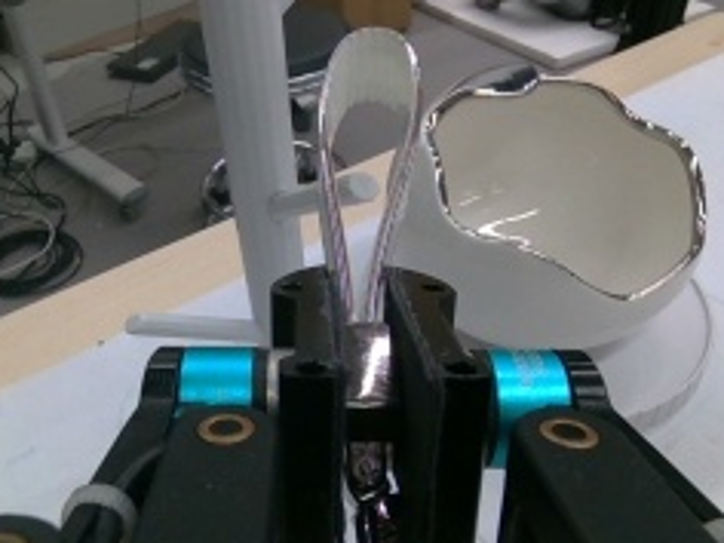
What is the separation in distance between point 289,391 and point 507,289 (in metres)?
0.194

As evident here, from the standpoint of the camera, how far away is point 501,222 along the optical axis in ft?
1.153

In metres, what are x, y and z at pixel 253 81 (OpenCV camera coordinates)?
(-0.028, -0.048, 0.168)

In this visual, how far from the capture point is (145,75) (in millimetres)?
2143

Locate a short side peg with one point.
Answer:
(317, 194)

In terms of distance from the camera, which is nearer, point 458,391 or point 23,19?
point 458,391

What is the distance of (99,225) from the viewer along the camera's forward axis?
1.554 m

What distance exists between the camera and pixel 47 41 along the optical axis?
164.7 centimetres

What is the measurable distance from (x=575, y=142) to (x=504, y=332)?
0.116 metres

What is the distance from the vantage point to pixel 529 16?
2.470m

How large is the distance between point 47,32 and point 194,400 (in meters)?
1.848

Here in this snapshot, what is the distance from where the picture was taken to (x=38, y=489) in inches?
10.79

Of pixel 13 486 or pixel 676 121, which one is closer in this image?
pixel 13 486

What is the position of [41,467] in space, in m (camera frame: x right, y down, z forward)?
(-0.144, 0.088, 0.282)

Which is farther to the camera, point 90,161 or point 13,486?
point 90,161

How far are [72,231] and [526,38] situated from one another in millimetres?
1620

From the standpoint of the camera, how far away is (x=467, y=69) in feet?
7.297

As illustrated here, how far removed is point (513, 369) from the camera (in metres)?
0.085
